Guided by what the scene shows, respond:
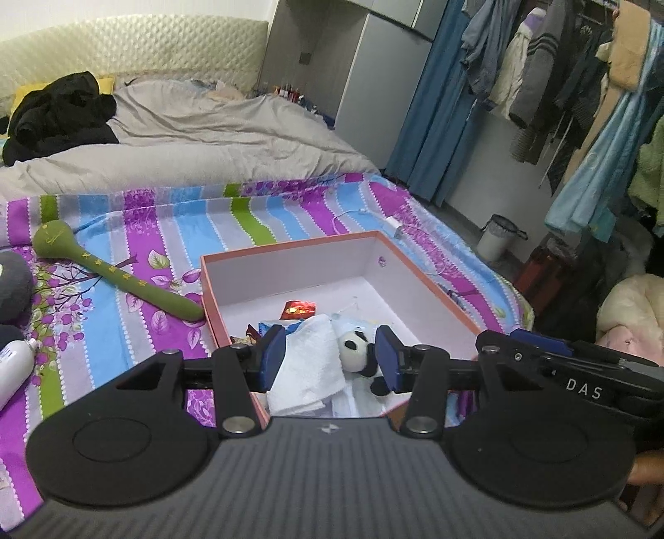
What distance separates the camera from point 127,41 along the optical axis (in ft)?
3.731

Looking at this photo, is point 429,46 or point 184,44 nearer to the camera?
point 184,44

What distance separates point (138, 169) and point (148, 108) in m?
0.432

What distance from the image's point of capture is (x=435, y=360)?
9.1 centimetres

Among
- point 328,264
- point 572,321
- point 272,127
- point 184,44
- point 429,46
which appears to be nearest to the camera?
point 328,264

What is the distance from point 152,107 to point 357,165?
77.6cm

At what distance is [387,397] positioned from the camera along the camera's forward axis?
0.422 meters

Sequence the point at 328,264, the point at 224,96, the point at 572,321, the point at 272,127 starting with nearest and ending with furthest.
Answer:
1. the point at 328,264
2. the point at 272,127
3. the point at 224,96
4. the point at 572,321

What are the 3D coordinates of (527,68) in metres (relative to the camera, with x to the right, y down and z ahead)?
(0.723, -0.715, 0.811)

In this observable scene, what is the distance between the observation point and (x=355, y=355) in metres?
0.418

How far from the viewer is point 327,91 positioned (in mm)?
1951

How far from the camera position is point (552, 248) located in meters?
1.439

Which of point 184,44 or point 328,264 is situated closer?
point 328,264

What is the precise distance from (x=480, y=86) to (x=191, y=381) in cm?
159.5

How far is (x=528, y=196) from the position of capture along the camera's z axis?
6.228 ft

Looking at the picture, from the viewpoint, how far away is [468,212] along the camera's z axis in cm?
233.5

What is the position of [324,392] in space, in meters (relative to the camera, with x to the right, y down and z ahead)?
(-0.009, 0.166, 0.374)

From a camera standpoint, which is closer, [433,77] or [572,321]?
[572,321]

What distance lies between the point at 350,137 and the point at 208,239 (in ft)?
5.887

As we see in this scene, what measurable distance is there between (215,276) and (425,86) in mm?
2390

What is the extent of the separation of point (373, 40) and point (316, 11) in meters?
0.514

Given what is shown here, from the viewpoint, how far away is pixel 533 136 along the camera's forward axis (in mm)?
1369

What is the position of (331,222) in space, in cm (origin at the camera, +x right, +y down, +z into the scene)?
(-0.1, -10.4, 80.7)
